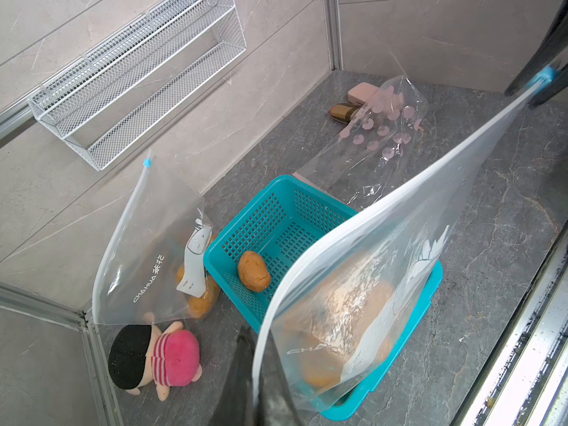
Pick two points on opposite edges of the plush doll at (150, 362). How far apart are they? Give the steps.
Real size ~ 17.1 cm
Edge pixels: (108, 366), (198, 358)
Size in the image = sqrt((198 - 108)**2 + (366 - 358)**2) = 90 px
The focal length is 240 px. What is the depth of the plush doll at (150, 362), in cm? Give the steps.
Distance = focal length * real size / size in the image = 240 * 17.1 / 90 = 45.6 cm
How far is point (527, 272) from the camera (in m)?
0.393
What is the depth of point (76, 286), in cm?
67.3
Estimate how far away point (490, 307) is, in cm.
38.4
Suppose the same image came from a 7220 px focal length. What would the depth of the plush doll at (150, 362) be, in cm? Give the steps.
Distance = focal length * real size / size in the image = 7220 * 17.1 / 90 = 1371.8 cm
